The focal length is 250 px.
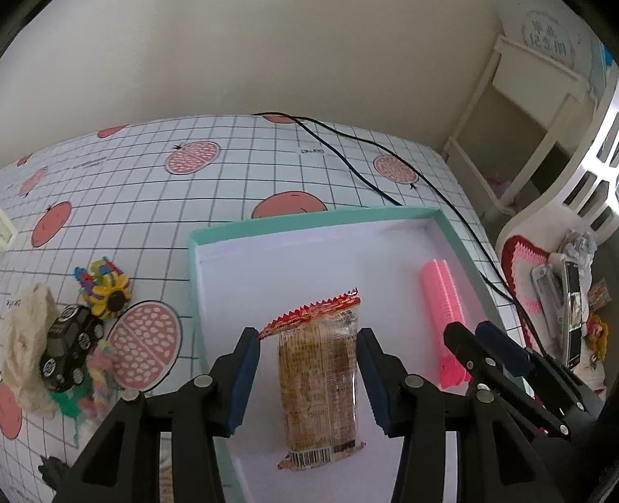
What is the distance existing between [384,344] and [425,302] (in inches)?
2.22

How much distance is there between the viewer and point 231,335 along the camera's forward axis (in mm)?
154

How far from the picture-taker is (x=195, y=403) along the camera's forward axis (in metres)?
0.059

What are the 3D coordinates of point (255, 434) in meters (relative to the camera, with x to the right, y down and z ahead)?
(-0.032, 0.109, 0.118)

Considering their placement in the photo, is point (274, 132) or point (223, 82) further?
point (223, 82)

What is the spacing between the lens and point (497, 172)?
18.27 inches

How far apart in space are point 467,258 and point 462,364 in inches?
4.72

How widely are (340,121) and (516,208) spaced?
0.350 meters

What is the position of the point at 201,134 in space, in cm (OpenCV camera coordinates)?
(-14.2, -15.8, 28.6)

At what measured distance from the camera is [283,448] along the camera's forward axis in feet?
0.381

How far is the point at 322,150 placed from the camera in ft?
0.983

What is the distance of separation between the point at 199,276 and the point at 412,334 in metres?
0.168

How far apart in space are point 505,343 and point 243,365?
164mm

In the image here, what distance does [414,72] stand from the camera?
0.337m

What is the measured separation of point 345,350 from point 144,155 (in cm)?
31.6

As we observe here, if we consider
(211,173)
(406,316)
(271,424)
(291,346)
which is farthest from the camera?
(211,173)

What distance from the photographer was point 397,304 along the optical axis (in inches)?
7.46

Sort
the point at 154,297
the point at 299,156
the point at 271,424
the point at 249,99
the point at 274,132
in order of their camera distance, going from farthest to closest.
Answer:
the point at 249,99, the point at 274,132, the point at 299,156, the point at 154,297, the point at 271,424

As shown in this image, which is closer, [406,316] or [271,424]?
[271,424]

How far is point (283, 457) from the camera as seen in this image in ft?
0.368

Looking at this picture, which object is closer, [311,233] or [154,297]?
[154,297]

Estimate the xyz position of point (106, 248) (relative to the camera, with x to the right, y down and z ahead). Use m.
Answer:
(-0.184, -0.007, 0.173)

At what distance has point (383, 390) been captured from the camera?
0.226ft
